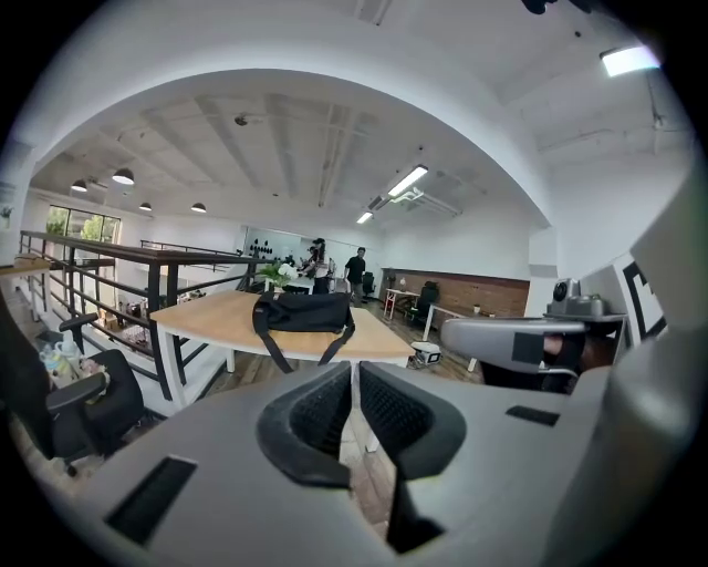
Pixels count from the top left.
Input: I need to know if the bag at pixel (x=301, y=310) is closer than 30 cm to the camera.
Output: no
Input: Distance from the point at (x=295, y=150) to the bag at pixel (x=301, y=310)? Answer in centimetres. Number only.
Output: 404.9
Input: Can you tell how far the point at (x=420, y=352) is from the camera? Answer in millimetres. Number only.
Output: 1995
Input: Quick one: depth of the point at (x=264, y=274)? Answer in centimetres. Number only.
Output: 94.6
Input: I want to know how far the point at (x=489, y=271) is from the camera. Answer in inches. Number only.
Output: 97.5
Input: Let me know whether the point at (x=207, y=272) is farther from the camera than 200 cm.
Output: yes
